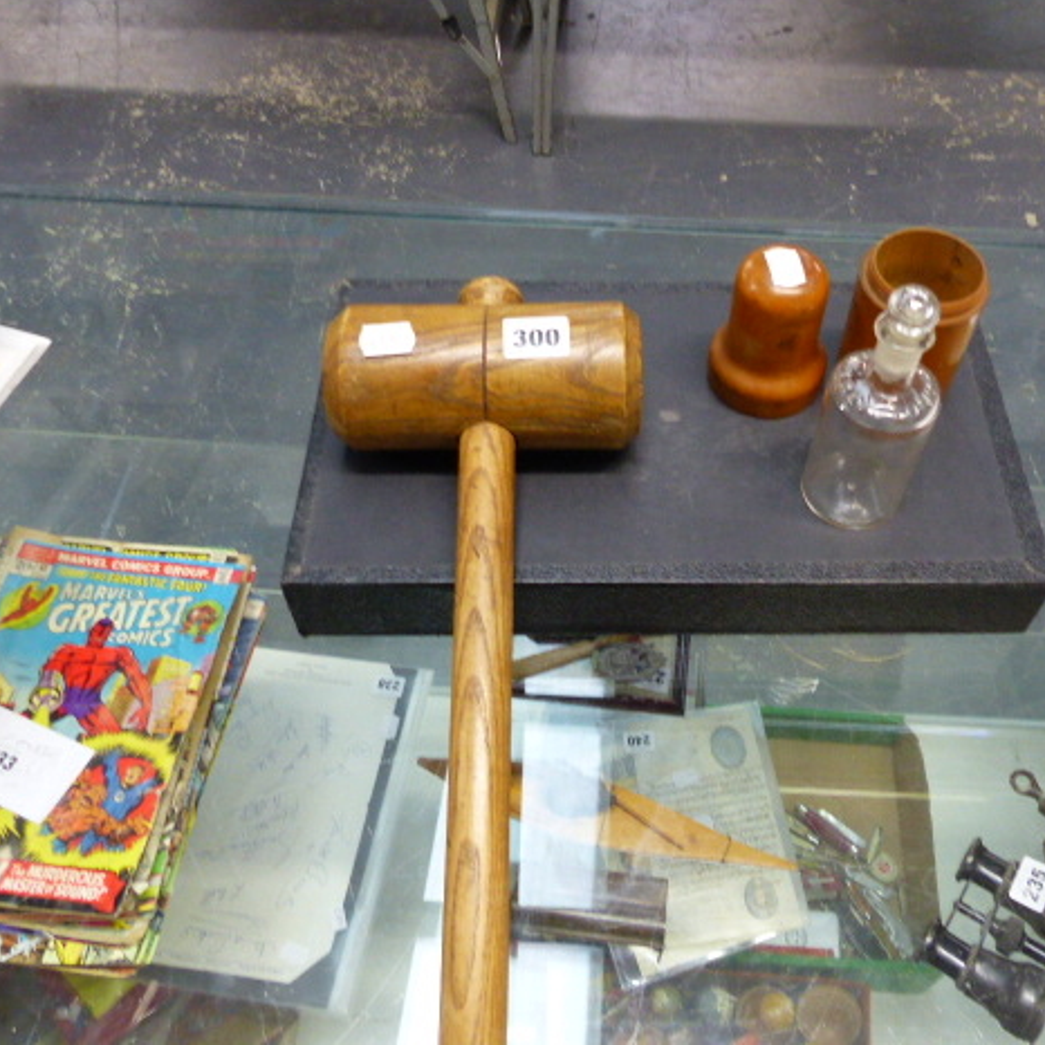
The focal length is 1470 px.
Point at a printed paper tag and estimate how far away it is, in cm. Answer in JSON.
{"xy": [14, 763], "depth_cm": 95.9}
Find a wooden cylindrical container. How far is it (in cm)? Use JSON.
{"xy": [933, 274], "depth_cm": 97.1}
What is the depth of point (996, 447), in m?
1.034
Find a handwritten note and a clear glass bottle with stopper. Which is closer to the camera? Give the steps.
Handwritten note: at (283, 817), depth ≈ 106.4 cm
Clear glass bottle with stopper: at (875, 418), depth ≈ 93.1 cm
Compare the depths: 93.1 < 106.4
Closer to the camera: clear glass bottle with stopper
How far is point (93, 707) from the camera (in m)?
0.978
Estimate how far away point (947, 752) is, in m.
1.111
